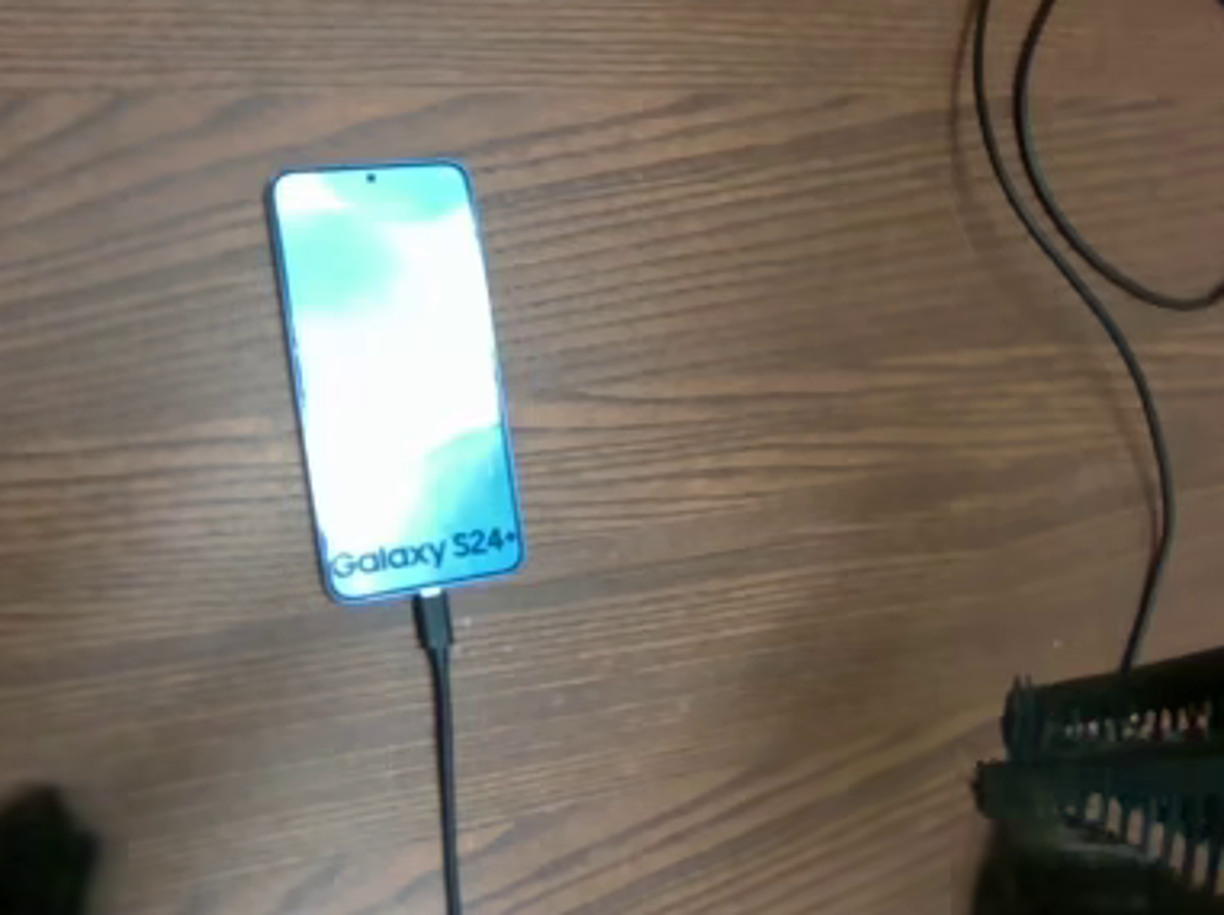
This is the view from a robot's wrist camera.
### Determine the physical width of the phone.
Approximately 7.4 centimetres

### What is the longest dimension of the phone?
Approximately 15.6 centimetres

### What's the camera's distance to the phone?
Approximately 38.3 centimetres

